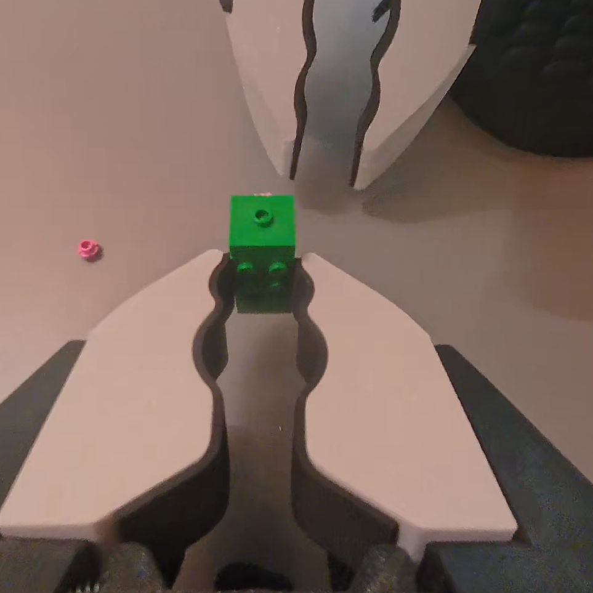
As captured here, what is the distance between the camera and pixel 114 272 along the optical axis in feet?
0.570

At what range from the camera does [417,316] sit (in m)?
0.175

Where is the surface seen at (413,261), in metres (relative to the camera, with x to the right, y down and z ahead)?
(0.042, -0.013, 0.184)

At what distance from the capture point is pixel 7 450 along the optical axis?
0.069 m

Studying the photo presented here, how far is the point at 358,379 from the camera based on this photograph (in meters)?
0.087

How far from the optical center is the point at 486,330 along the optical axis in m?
0.174

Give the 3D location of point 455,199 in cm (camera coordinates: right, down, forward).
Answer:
(6.1, -3.8, 19.6)

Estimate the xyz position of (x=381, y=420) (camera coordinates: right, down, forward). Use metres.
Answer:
(0.013, 0.019, 0.080)

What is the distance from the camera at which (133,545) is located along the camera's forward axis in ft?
0.193

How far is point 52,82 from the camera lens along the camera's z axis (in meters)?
0.209

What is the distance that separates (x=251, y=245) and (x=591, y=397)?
4.92 inches

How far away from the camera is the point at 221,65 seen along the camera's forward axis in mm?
219

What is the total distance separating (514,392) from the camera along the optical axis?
0.166 metres
